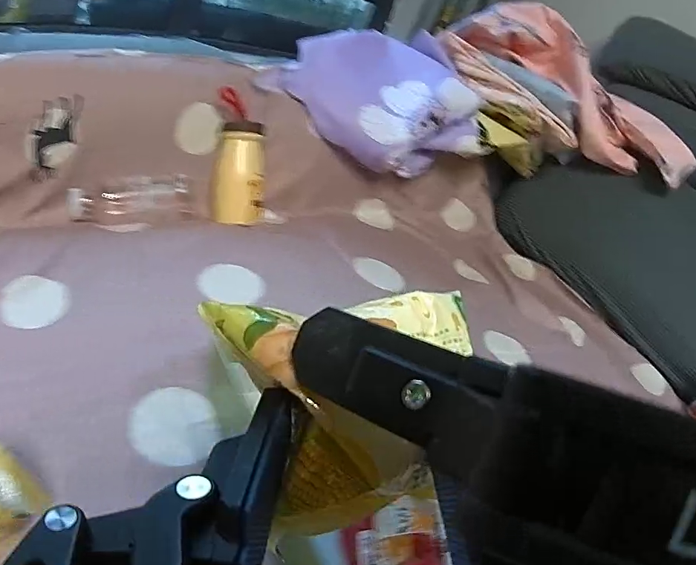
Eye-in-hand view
closest to lens, the spot at pixel <423, 395> or the spot at pixel <471, 197> = spot at pixel <423, 395>
depth to the spot at pixel <219, 5> (centimetres) = 108.5
the spot at pixel <49, 419> depth estimate (centimetres) = 26.5
